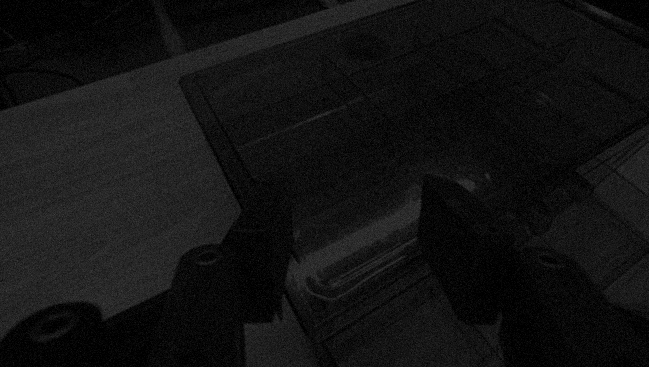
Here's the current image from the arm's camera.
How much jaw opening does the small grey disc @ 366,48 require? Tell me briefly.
Around 0.7 in, I'd say.

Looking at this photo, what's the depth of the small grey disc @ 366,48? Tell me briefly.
Roughly 8.1 in.

